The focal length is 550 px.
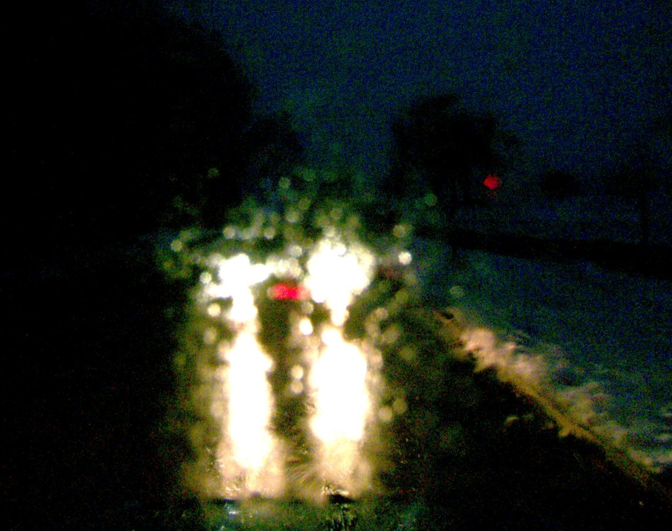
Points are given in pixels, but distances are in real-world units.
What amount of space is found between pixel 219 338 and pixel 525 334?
12.2 ft

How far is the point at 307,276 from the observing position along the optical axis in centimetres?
789

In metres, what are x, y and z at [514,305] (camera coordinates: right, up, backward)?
(2.45, -0.54, -8.49)

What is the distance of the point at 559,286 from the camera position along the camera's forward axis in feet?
32.1

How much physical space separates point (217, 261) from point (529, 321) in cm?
1148

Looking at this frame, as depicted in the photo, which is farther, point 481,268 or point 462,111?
point 462,111

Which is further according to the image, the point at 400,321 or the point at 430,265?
the point at 430,265

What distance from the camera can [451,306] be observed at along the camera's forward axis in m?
8.63

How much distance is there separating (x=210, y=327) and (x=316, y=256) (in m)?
1.88

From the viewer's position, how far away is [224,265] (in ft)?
53.0

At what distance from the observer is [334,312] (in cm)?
807

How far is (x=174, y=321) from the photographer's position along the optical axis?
852cm

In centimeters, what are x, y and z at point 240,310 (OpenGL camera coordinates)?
(-143, -67, -816)

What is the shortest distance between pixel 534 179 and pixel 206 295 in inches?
819

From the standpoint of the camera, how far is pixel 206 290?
11559 mm

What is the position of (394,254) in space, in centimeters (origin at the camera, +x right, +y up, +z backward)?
(159, 33, -1650)

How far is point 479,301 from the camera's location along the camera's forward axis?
879 cm

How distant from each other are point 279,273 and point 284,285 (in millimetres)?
402

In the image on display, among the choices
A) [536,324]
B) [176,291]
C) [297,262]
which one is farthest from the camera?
[176,291]

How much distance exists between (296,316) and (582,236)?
21.0 metres

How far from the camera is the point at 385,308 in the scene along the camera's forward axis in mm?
9405

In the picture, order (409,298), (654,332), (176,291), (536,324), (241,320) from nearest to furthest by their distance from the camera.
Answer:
(654,332) → (536,324) → (241,320) → (409,298) → (176,291)

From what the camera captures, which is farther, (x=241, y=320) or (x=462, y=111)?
(x=462, y=111)
